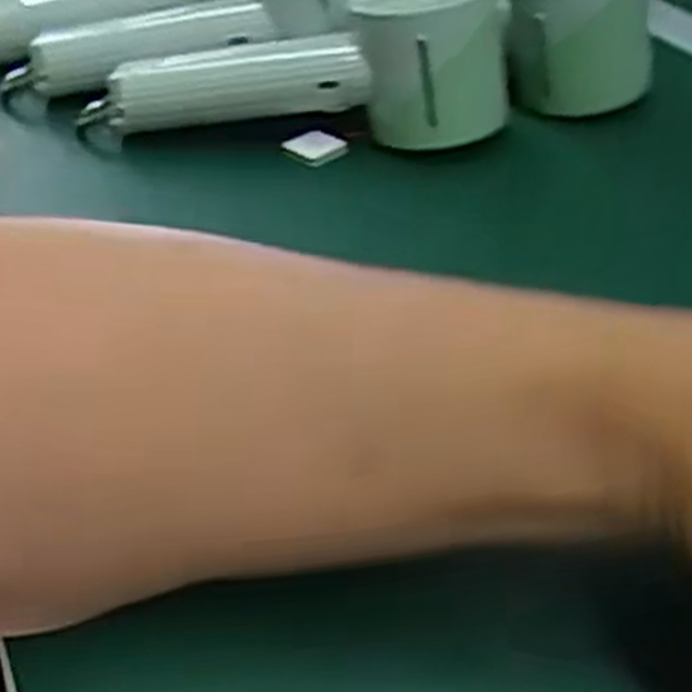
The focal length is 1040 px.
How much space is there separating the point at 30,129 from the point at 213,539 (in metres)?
0.336

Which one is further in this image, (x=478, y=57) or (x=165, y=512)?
(x=478, y=57)

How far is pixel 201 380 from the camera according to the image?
9.41 inches

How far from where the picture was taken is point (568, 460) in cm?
21.8

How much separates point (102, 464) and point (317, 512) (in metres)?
0.052

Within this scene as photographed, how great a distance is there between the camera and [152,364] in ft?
0.789

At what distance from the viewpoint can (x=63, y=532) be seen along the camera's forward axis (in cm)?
24.3

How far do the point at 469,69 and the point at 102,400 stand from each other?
25.1cm

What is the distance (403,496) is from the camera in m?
0.231

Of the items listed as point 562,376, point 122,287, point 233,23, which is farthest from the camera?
point 233,23

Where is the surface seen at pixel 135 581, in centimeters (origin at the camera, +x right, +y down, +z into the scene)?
(-5.1, 5.7, 25.1)

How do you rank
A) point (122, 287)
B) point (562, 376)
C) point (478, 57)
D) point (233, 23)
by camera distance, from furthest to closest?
point (233, 23) → point (478, 57) → point (122, 287) → point (562, 376)

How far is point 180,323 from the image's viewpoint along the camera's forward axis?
23.9cm

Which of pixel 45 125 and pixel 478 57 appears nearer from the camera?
pixel 478 57

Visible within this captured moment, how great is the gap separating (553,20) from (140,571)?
0.315 meters

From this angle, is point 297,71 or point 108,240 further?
point 297,71

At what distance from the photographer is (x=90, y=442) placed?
0.243 metres

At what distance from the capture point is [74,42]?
0.521m

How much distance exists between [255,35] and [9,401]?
300 millimetres

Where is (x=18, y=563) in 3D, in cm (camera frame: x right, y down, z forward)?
(-7.5, 5.0, 24.2)

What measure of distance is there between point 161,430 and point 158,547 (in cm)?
2.8

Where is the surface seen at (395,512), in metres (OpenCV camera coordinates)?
(0.011, 0.038, 0.234)

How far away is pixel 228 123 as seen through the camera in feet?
1.528
